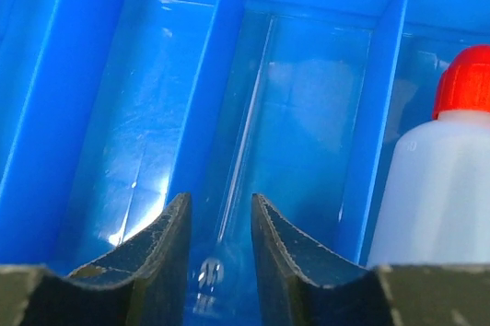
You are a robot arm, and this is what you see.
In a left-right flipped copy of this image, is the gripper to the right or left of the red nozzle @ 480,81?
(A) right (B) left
(A) right
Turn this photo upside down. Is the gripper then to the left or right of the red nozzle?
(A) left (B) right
(B) right
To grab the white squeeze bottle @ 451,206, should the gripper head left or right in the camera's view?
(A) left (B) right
(B) right
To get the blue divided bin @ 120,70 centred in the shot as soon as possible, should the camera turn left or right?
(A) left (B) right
(A) left
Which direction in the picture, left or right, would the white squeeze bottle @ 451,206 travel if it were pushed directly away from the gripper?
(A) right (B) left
(A) right
